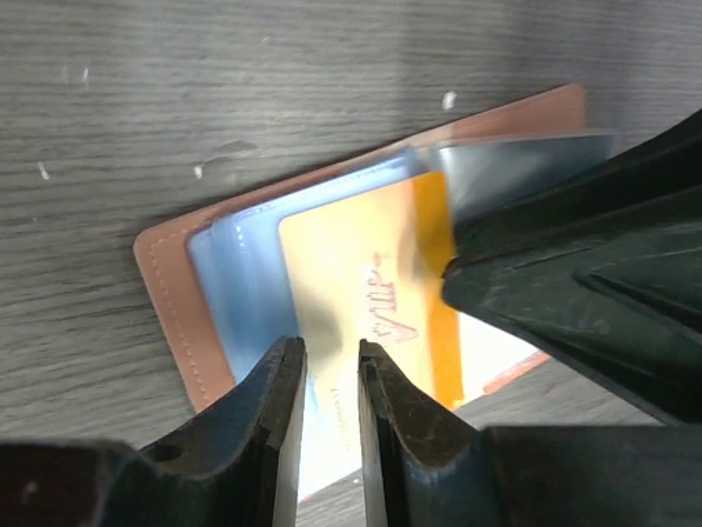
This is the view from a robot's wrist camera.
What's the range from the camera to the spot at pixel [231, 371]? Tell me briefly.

Estimated at 150 mm.

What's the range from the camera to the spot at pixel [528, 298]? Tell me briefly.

Estimated at 146 mm.

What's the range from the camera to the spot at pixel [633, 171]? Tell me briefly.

Estimated at 155 mm.

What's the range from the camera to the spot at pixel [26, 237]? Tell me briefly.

Estimated at 120 mm.

